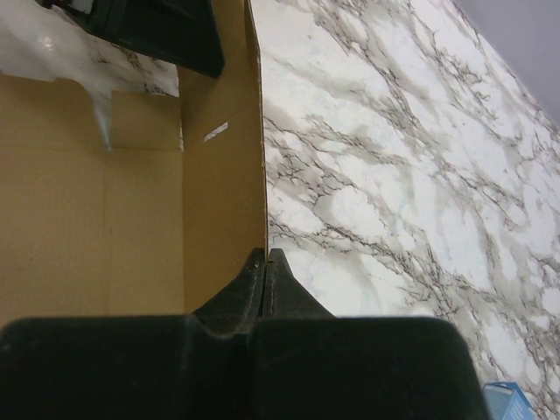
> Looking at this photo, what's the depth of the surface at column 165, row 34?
16.9 centimeters
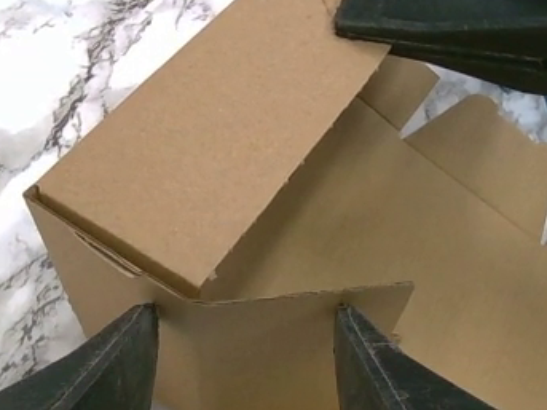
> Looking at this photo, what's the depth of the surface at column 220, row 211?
15.6 centimeters
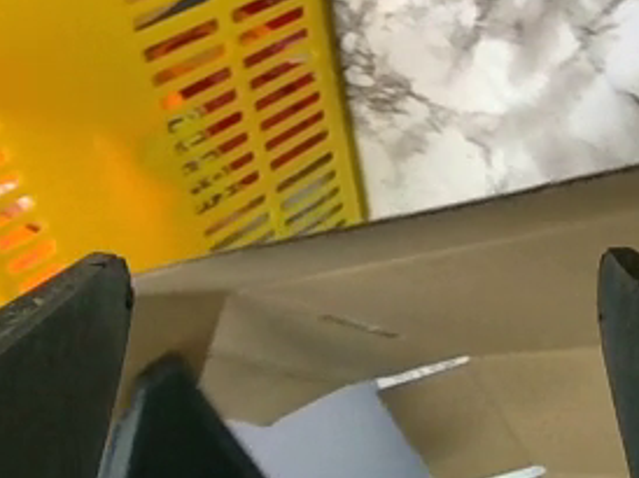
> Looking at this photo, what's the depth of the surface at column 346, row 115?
55.6 centimeters
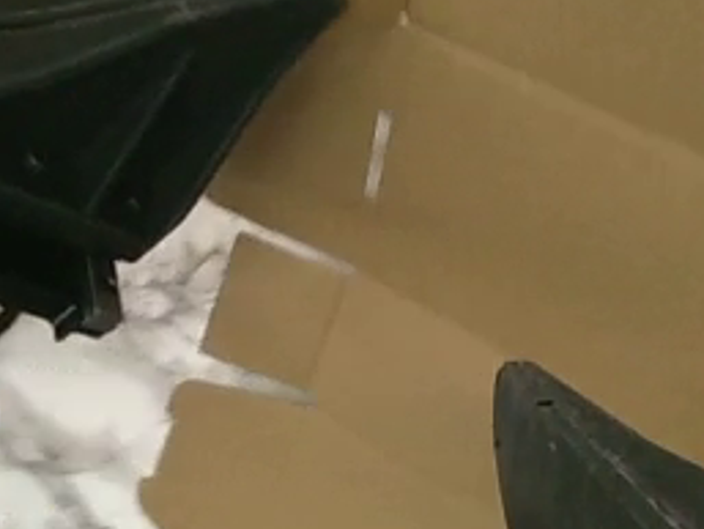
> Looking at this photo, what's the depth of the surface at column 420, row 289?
29.6 centimeters
